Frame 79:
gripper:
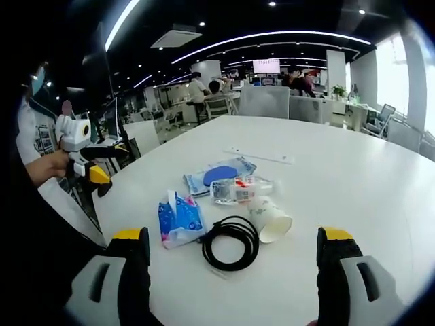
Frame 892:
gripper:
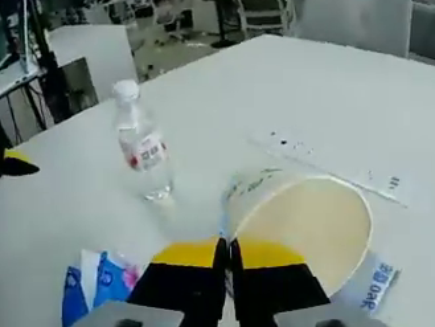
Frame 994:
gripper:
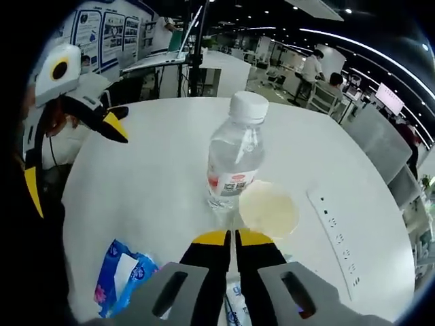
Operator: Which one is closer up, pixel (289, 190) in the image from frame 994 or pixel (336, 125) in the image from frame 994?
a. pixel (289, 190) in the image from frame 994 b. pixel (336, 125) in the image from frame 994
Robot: a
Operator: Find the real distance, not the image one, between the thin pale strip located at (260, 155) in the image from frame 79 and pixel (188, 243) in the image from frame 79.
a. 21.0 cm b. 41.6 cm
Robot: b
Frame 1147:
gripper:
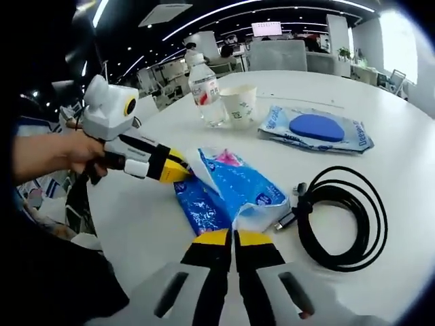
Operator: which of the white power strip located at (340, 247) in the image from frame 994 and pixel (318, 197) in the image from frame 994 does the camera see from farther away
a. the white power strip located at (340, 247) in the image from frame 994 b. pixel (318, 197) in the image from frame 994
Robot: b
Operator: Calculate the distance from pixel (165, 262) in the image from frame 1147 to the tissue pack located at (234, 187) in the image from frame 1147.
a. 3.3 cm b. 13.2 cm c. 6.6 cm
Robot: b
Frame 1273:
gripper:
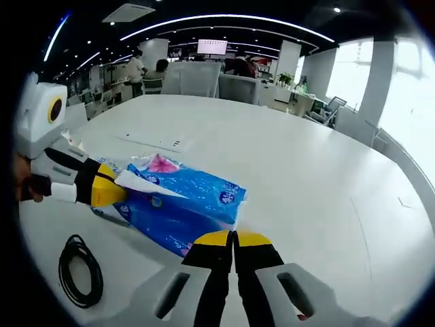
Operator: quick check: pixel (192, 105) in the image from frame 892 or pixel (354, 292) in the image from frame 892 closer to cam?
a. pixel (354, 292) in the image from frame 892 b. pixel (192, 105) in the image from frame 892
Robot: a
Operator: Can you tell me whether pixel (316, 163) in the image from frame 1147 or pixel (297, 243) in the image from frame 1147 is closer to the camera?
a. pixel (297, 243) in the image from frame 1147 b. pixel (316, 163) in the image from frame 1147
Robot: a
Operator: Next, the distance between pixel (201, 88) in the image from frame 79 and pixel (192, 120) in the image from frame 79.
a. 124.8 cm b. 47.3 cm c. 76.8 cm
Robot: a
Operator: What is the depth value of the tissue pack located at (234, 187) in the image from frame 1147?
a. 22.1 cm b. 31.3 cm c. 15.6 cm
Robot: c
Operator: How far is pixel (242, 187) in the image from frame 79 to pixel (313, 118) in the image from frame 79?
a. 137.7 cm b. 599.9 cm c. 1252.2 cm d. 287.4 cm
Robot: a
